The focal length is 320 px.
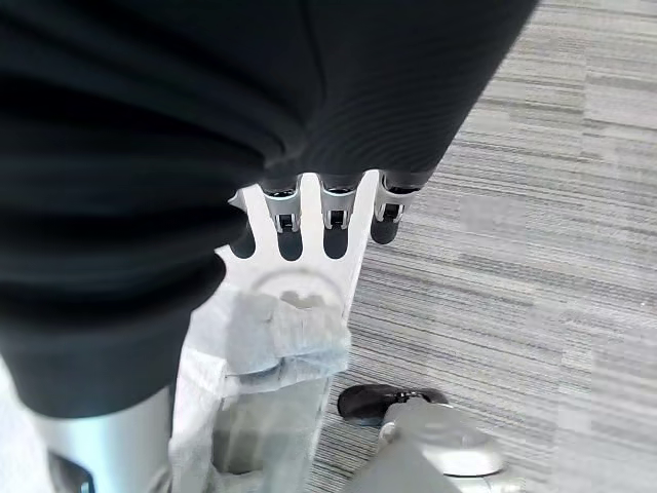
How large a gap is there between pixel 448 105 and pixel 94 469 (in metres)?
0.116

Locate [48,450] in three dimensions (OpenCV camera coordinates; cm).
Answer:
(-5.7, 4.1, 7.0)

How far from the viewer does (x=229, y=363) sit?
0.221m

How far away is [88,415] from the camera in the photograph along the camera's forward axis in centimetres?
6.1

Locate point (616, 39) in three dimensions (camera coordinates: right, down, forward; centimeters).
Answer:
(61.1, -44.9, 63.7)

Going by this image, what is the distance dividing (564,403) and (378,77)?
0.708m

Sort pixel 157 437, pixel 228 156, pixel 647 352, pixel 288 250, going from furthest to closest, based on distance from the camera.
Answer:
pixel 647 352
pixel 288 250
pixel 157 437
pixel 228 156

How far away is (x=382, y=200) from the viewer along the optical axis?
0.160 m

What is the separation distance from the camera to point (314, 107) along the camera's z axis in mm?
65

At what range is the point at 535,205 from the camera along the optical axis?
616mm

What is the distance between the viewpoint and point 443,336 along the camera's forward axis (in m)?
0.609

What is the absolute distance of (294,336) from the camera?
0.715 feet

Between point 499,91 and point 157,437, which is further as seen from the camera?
point 499,91

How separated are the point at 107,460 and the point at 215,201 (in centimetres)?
6.6

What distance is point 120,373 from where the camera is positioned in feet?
0.190

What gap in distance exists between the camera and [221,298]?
0.755 feet

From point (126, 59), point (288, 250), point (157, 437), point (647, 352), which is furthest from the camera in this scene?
point (647, 352)

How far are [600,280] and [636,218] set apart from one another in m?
0.136

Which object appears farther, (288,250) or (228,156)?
(288,250)

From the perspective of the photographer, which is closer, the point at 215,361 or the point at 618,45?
the point at 215,361

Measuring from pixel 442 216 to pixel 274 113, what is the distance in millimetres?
642

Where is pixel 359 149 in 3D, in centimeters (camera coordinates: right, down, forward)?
(1.2, -2.9, 8.4)
